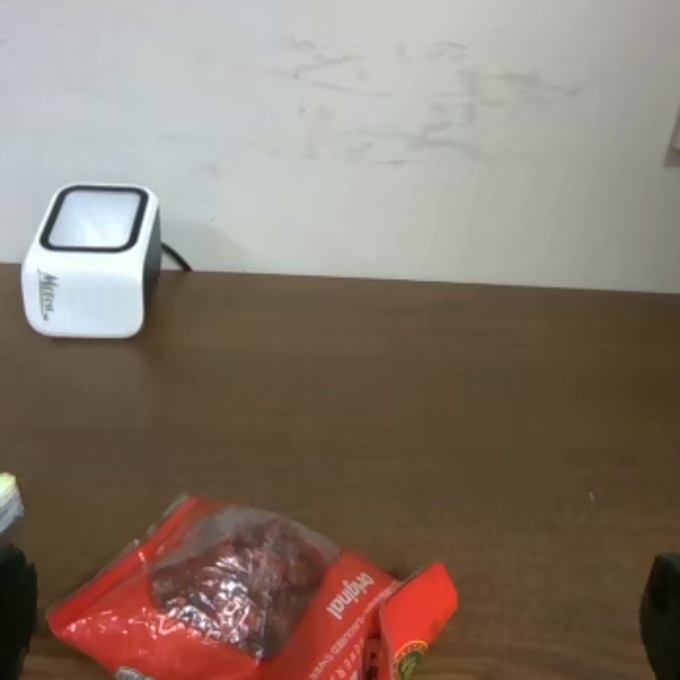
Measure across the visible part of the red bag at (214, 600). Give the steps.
True span ≈ 16.4 cm
Opposite edges: (65, 600), (456, 600)
Span in pixels = 456 - 65 = 391 px
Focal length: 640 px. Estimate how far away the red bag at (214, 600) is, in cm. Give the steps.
Distance from the camera = focal length * true span / span in pixels = 640 * 16.4 / 391 = 26.8 cm
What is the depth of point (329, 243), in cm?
61.6
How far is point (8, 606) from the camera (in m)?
0.09
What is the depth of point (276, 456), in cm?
38.4
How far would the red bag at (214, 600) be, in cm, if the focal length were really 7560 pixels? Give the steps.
Distance from the camera = focal length * true span / span in pixels = 7560 * 16.4 / 391 = 317.1 cm
